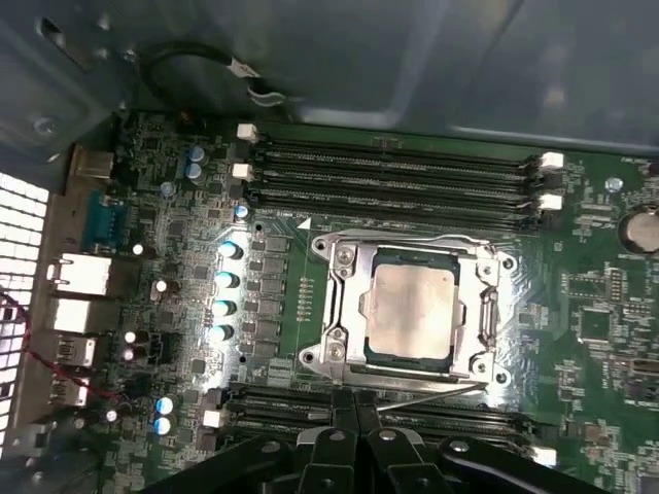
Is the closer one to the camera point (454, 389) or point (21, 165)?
point (21, 165)

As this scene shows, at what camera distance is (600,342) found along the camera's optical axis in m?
0.20

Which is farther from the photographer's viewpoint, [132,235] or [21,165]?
[132,235]

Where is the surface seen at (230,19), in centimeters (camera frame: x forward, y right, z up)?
(14.6, -3.5, 8.4)

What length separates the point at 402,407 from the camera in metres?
0.20

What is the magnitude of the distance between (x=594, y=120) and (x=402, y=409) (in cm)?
16.0

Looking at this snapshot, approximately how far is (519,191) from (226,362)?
0.554 ft

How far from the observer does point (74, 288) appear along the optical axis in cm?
17.6

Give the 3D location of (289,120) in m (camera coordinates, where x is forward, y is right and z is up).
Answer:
(0.214, -0.019, 0.069)

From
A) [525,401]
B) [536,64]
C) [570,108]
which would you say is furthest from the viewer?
[525,401]

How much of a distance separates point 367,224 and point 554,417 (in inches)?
5.12

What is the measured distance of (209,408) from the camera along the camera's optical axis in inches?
7.18

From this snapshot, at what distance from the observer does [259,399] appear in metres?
0.20

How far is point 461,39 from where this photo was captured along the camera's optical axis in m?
0.14

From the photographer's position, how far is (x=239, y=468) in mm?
97

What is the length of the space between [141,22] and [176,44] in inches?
0.56

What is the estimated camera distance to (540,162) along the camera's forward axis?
0.636ft

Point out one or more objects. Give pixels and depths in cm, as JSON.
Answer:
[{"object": "thin metal locking lever", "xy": [432, 393], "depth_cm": 19.5}, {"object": "cpu cover", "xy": [339, 310], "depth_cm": 19.8}]
